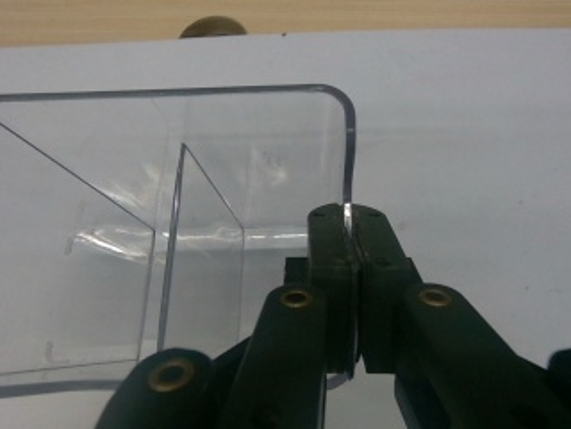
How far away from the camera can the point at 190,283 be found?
0.630 ft

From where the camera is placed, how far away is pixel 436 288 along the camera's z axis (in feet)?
0.234

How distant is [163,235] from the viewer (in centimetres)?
20.1

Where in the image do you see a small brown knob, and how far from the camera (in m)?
(211,27), 0.275 m

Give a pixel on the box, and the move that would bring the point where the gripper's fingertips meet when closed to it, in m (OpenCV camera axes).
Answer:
(113, 222), offset (-0.105, -0.002, 0.095)

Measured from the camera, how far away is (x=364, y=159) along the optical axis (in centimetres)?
20.5

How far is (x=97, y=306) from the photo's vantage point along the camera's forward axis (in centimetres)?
19.6

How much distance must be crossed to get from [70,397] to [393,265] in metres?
0.177

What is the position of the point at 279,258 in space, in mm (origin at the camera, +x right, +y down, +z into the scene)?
(-3, 21, 192)

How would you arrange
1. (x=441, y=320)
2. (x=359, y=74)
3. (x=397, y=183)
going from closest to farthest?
(x=441, y=320), (x=397, y=183), (x=359, y=74)

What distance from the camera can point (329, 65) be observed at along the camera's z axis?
0.226 m

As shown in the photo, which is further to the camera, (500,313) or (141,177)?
(141,177)

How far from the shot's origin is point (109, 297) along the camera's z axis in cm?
19.6

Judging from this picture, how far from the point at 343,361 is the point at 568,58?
0.232 metres

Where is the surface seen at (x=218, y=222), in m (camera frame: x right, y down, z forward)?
(-0.033, 0.004, 0.198)

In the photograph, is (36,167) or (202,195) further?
(36,167)

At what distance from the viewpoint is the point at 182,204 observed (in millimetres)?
202

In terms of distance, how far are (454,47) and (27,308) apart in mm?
269

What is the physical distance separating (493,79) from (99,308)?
0.242 metres
